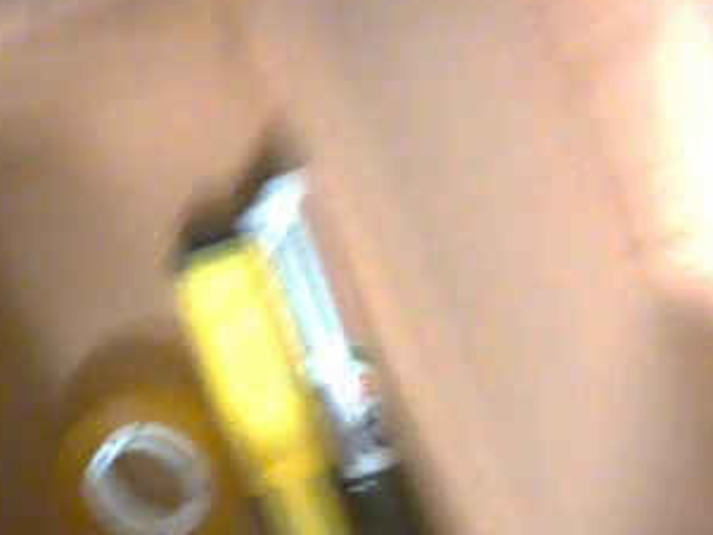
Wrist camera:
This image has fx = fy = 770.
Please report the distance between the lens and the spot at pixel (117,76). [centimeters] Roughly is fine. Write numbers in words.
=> Twenty-one centimetres.
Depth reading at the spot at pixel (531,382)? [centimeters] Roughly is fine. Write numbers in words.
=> Twenty-four centimetres.
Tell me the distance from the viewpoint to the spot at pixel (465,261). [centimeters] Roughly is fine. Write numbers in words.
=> Twenty-four centimetres.
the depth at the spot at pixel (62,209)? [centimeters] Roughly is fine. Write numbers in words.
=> Twenty-two centimetres.
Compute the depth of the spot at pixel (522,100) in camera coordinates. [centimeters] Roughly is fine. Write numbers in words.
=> Twenty-four centimetres.
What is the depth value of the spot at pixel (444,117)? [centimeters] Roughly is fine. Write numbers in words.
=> Twenty-three centimetres.
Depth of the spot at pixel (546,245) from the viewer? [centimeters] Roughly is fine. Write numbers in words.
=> Twenty-four centimetres.
